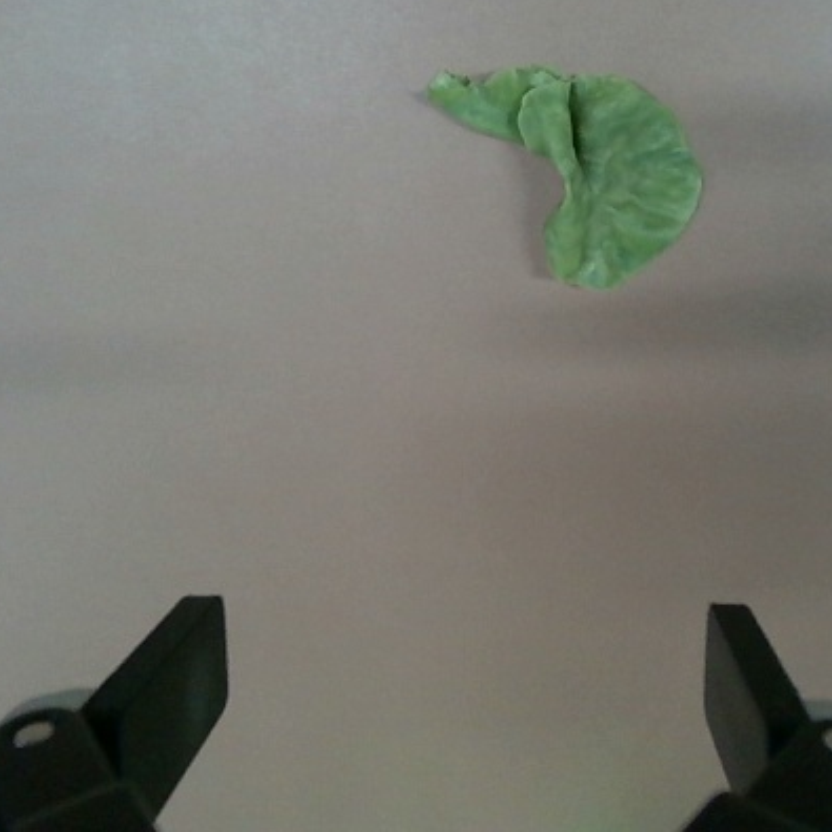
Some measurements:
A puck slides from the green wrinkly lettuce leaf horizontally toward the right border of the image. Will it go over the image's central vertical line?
No
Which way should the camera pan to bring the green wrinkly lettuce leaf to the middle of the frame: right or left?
Right
